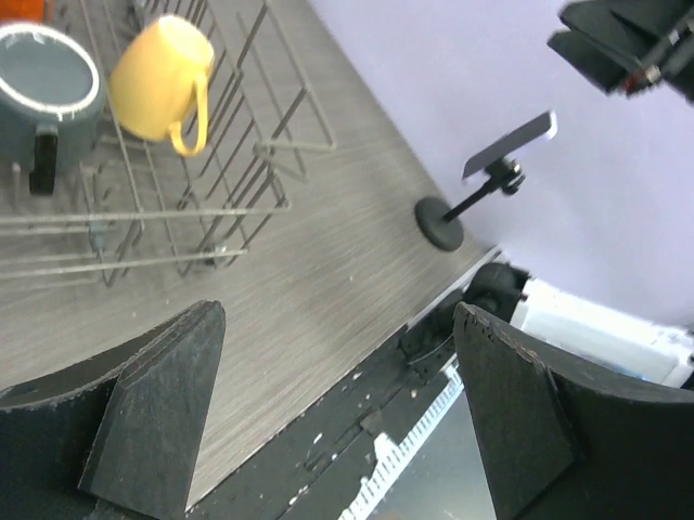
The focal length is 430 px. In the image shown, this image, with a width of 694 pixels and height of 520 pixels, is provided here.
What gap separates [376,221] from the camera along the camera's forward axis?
687mm

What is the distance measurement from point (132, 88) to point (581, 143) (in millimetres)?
689

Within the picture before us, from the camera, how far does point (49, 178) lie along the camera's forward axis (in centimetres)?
33.6

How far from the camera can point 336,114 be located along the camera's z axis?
0.761 metres

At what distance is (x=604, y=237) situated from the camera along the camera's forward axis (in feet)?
2.476

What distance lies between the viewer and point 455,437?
573 millimetres

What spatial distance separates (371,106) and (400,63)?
0.117m

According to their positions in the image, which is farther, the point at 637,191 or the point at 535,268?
the point at 535,268

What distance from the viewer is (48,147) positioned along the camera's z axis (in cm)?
32.3

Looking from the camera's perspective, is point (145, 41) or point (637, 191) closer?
point (145, 41)

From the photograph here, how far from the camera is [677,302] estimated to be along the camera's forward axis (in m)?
0.720

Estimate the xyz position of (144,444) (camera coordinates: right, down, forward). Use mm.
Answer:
(-44, 39, 91)

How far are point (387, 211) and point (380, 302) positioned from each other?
0.181 m

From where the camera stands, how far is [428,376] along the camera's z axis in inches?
23.17

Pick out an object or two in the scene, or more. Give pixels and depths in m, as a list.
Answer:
- phone (512, 144): 0.638 m
- yellow mug (157, 70): 0.392 m

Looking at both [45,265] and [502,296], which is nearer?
[45,265]

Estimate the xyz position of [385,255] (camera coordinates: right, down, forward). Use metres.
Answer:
(0.058, -0.011, 0.662)

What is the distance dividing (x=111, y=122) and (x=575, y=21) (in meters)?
0.462
